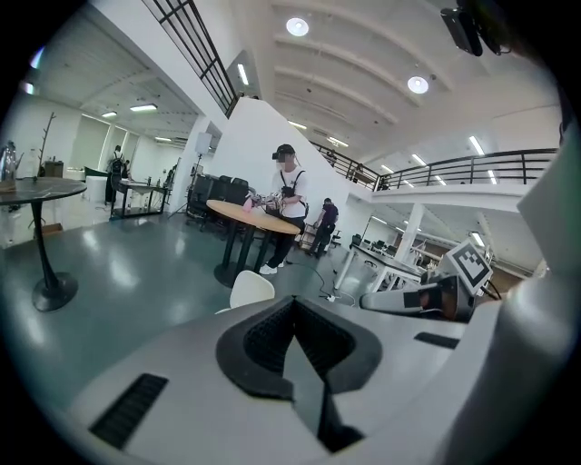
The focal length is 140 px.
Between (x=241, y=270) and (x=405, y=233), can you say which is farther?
(x=405, y=233)

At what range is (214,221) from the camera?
275.6 cm

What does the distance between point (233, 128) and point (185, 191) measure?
2048mm

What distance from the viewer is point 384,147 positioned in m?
4.901

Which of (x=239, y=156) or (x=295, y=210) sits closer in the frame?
(x=295, y=210)

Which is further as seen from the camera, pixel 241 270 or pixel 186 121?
pixel 186 121

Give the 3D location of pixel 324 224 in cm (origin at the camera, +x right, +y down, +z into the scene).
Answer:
(79.9, -18.2, 312.0)

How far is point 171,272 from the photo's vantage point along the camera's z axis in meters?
1.052

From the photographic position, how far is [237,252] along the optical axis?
204.1 cm

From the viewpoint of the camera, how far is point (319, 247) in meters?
3.317

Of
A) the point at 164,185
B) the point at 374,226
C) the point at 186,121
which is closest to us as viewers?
the point at 164,185

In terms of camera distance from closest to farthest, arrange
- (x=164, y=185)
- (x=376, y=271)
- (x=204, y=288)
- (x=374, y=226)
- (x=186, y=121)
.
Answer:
(x=204, y=288) < (x=164, y=185) < (x=186, y=121) < (x=376, y=271) < (x=374, y=226)

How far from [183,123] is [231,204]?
13.238ft

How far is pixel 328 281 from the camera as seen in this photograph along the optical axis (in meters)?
2.176

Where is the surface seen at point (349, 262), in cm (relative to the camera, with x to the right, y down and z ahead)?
(88.0, 44.6, 189.9)

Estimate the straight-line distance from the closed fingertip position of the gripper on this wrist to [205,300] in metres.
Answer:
1.213

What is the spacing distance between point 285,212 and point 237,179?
1.521 m

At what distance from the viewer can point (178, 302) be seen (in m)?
0.811

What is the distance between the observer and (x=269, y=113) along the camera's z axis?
292.6 centimetres

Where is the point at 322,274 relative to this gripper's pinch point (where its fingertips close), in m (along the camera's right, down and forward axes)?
(0.574, 0.697, 2.241)

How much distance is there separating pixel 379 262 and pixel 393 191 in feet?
12.548

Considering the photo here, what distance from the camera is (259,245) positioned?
2663 mm

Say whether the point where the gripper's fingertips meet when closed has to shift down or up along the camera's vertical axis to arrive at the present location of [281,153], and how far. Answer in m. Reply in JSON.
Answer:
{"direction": "up", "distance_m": 0.846}

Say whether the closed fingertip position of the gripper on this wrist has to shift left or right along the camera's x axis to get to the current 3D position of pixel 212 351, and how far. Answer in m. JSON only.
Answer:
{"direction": "left", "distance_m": 0.050}

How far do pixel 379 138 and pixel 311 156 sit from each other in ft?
15.787

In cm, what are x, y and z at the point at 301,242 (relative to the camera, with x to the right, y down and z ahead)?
(29.4, 25.7, 339.5)

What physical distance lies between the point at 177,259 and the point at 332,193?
3517 mm
